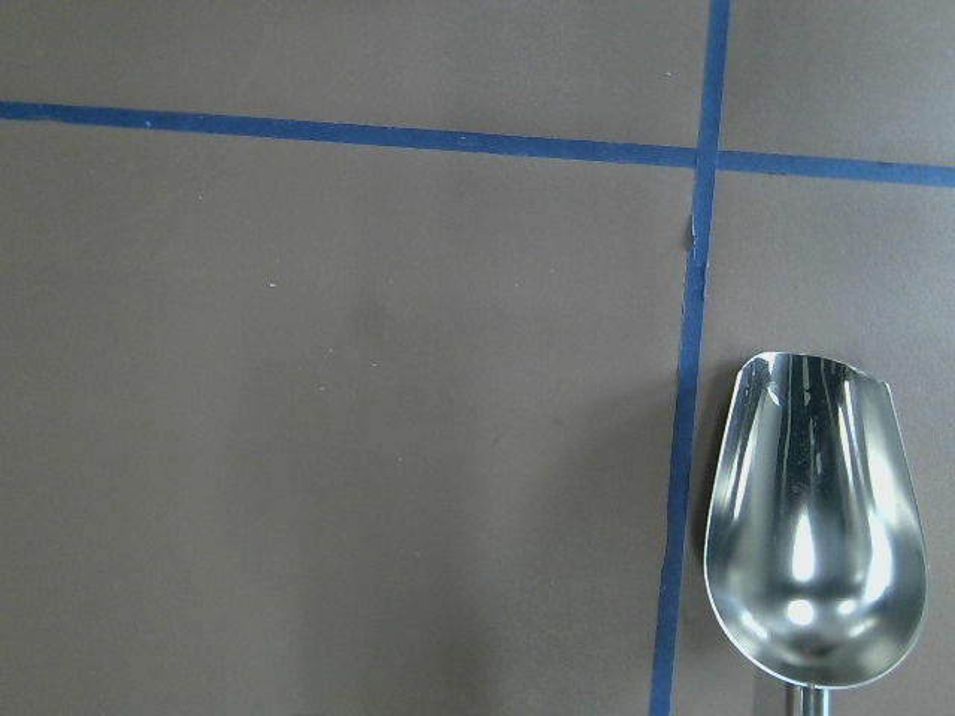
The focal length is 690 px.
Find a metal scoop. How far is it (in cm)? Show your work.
Location: (815, 515)
Edge pixels: (705, 534), (922, 534)
Span in the image = 922 - 705 = 217 px
Real span ≈ 9.8 cm
Depth = focal length * real span / span in the image = 690 * 9.8 / 217 = 31.2 cm
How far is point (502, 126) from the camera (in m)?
0.351
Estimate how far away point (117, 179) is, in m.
0.359
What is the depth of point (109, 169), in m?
0.360
